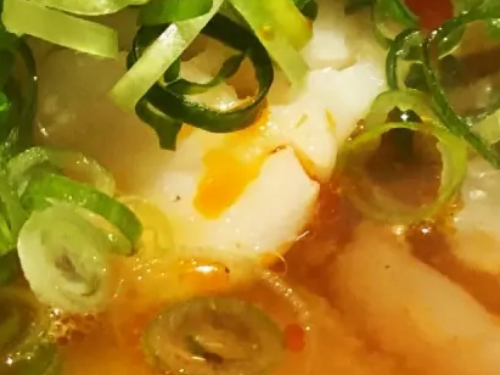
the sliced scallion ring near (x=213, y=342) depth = 0.187 m
